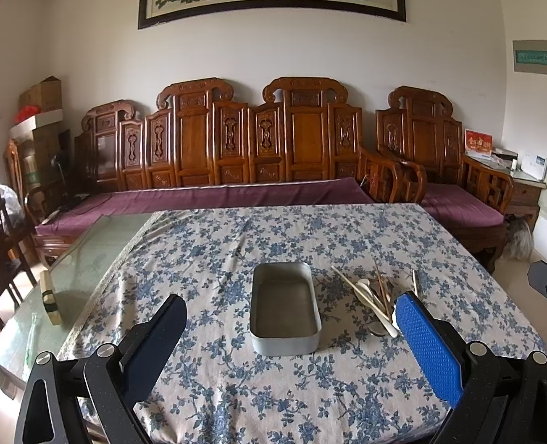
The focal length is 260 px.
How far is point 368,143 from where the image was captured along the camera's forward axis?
156.2cm

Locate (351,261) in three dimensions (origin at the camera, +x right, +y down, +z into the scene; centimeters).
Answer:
(20.2, 10.4, 64.8)

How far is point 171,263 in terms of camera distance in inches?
26.29

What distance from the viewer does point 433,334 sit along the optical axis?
0.07m

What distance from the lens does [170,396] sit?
1.080ft

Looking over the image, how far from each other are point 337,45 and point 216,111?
0.88 m

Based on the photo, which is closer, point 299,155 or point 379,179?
point 379,179

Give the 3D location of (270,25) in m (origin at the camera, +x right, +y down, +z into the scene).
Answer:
(-0.044, -1.236, 1.281)

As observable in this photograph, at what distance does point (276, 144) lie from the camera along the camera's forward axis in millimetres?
1526

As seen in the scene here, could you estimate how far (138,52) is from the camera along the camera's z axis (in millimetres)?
1330

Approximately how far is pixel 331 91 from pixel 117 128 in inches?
58.11

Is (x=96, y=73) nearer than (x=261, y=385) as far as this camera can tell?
No

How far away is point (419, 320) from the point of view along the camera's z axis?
0.09 metres

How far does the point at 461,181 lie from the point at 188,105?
1939mm

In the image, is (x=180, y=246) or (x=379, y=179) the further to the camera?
(x=379, y=179)

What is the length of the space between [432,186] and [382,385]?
1.45 m

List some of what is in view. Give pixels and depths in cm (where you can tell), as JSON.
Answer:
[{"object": "tray", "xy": [285, 306], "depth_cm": 52.1}, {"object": "small box", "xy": [50, 298]}]

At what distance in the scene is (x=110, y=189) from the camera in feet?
5.27
